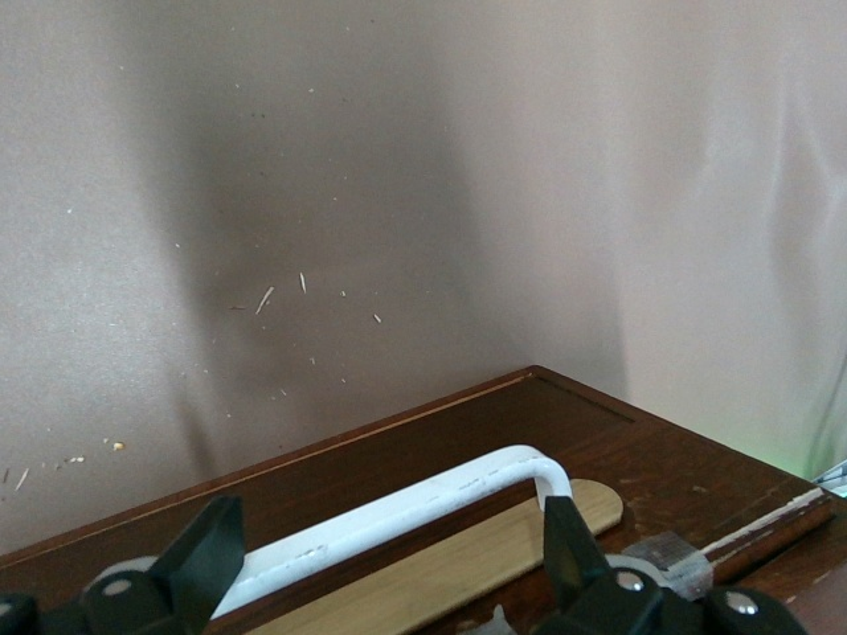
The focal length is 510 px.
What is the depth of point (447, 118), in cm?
30.1
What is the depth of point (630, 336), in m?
0.384
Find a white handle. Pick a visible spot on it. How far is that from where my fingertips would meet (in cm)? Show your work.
Where the fingertips would meet: pixel (395, 517), depth ≈ 16.4 cm
White handle: pixel (278, 565), depth ≈ 14.6 cm
Ahead = object depth - fingertip depth = 14.6 - 16.4 = -1.8 cm
Right of the fingertips ≈ -3.2 cm
Down from the fingertips ≈ 0.7 cm
Straight-line distance = √(ahead² + right² + down²) = √((-1.8)² + (-3.2)² + 0.7²) = 3.7 cm
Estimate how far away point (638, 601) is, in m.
0.099
